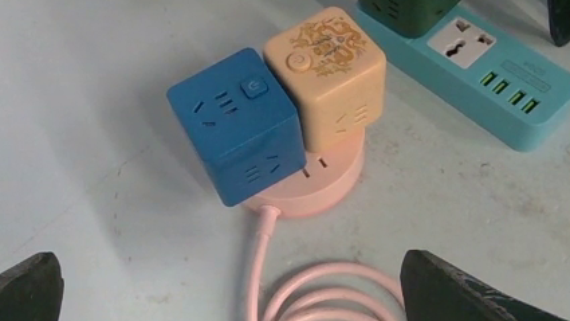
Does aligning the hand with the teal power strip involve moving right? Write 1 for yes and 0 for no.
1
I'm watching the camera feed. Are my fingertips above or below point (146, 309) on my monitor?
above
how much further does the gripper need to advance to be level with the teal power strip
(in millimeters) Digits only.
222
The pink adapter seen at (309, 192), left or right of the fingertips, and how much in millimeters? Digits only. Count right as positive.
46
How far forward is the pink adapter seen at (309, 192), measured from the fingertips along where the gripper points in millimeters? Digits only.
146
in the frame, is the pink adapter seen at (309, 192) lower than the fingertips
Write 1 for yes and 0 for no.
0
